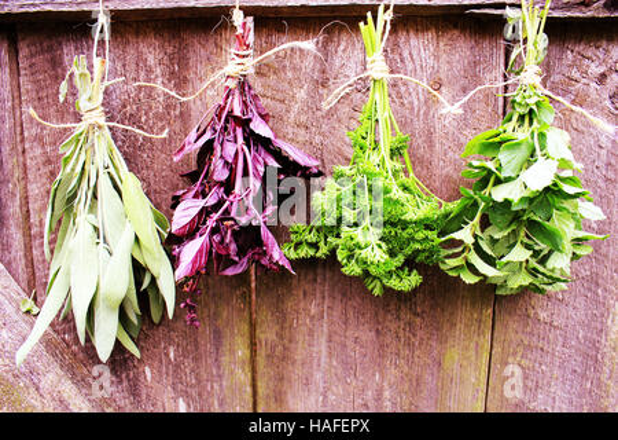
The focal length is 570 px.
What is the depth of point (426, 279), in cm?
61.7
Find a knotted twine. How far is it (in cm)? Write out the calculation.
Location: (236, 62)
Edge pixels: (133, 84), (312, 40)
Span in pixels = √((312 − 133)² + (84 − 40)²) = 184 px
Real span ≈ 17.0 cm
Depth = focal length × real span ÷ span in pixels = 570 × 17.0 ÷ 184 = 52.7 cm
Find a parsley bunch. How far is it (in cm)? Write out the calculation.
Location: (374, 200)
Edge pixels: (374, 293), (382, 7)
Span in pixels = √((382 − 374)² + (293 − 7)²) = 286 px
Real span ≈ 25.9 cm
Depth = focal length × real span ÷ span in pixels = 570 × 25.9 ÷ 286 = 51.6 cm
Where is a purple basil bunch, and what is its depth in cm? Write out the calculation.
Location: (231, 186)
Edge pixels: (190, 307), (250, 24)
Span in pixels = √((250 − 190)² + (307 − 24)²) = 289 px
Real span ≈ 26.5 cm
Depth = focal length × real span ÷ span in pixels = 570 × 26.5 ÷ 289 = 52.3 cm
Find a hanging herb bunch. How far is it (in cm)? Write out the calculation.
Location: (102, 231)
Edge pixels: (99, 19), (107, 358)
Span in pixels = √((107 − 99)² + (358 − 19)²) = 339 px
Real span ≈ 32.4 cm
Depth = focal length × real span ÷ span in pixels = 570 × 32.4 ÷ 339 = 54.5 cm
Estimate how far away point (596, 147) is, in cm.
59.8
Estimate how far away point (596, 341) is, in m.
0.626
